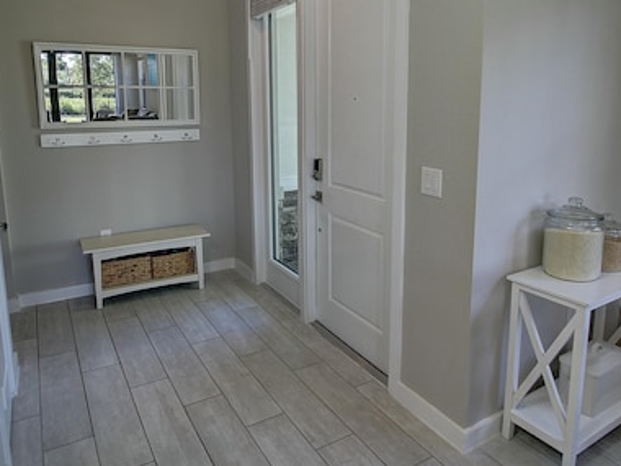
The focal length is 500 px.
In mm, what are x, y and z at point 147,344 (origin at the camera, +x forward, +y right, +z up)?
(3178, -985, -665)

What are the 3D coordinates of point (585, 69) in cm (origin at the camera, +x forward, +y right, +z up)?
(211, 122, 72)

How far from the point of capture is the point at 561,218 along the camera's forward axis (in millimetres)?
2080

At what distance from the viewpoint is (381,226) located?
8.57ft

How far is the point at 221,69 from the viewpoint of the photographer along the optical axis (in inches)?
158

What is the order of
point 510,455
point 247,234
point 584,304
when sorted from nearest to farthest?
1. point 584,304
2. point 510,455
3. point 247,234

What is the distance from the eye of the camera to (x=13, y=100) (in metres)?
3.40

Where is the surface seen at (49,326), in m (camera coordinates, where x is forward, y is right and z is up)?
(3.44, -1.70, -0.60)

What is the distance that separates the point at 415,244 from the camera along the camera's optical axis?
227 cm

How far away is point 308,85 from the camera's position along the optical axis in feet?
9.68

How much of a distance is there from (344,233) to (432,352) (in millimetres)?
920

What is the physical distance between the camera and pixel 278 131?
3.72 metres

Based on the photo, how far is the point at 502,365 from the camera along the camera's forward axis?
2224 mm

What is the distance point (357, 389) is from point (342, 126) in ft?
4.61

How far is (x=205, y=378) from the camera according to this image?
9.20 feet

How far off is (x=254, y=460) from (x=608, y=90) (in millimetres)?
2277

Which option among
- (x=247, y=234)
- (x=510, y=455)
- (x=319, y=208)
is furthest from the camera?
(x=247, y=234)

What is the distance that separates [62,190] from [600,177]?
11.3 ft

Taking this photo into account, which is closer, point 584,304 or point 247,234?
point 584,304

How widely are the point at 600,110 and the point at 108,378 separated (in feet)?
9.29

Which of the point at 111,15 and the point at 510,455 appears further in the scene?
the point at 111,15

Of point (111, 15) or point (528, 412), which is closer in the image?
point (528, 412)

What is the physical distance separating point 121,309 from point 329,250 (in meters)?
1.60
